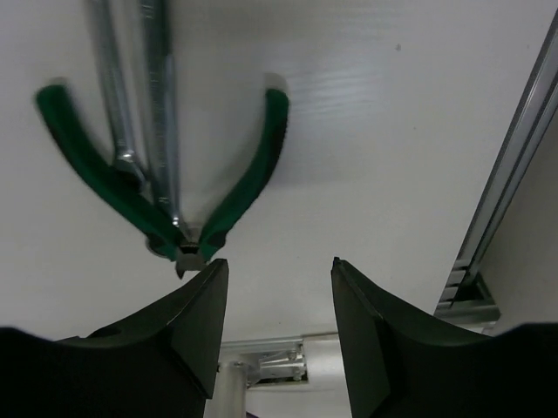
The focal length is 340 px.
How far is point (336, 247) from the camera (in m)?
0.272
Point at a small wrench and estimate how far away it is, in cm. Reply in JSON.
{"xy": [126, 165], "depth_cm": 19.6}
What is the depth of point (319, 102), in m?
0.181
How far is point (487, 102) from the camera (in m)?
0.184
